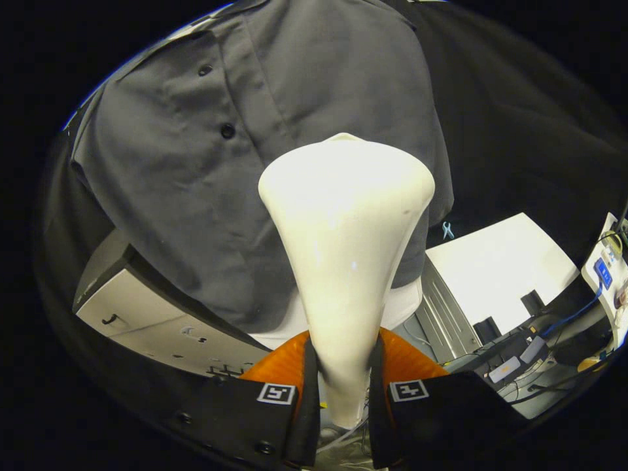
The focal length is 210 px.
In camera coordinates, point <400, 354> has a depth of 9 centimeters.
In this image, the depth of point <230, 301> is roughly 25 centimeters.
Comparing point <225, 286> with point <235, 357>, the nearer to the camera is point <225, 286>.
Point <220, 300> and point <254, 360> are 43 centimeters apart.
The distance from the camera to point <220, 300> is 24 centimeters.
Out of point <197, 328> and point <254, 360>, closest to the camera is point <197, 328>.
